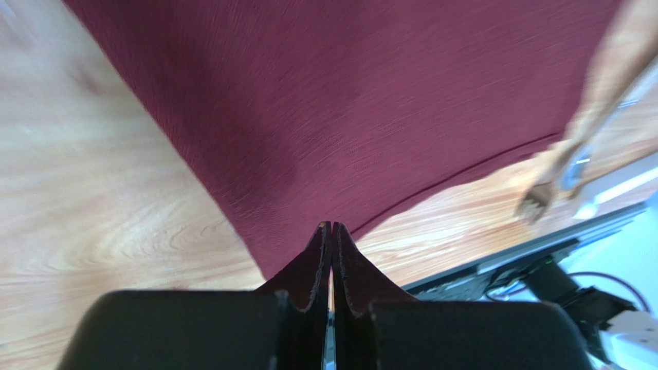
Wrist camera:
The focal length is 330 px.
Relative to the gripper, how far over to the left or right is the cloth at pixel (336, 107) in centimetres?
=> right: 0.2
my fingertips and the fork at pixel (535, 203), less than 10 centimetres apart? Answer yes or no.
=> No
Determine if the end effector, advanced 8 centimetres along its pointing direction, would still be short of the cloth. Answer yes or no.
=> No
